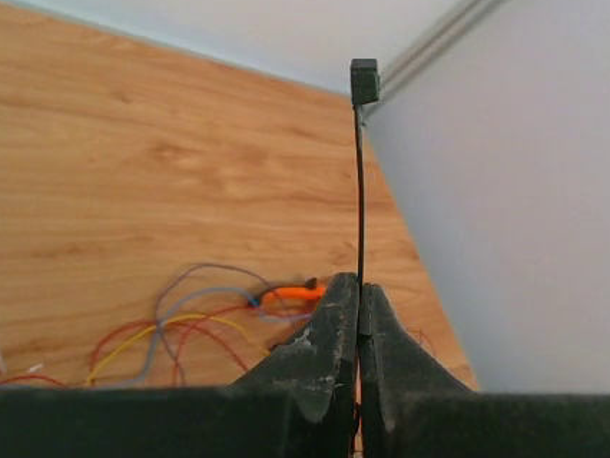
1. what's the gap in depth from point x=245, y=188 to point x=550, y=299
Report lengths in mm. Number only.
99
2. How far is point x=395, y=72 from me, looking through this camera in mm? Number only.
890
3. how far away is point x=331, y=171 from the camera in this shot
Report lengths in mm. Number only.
757
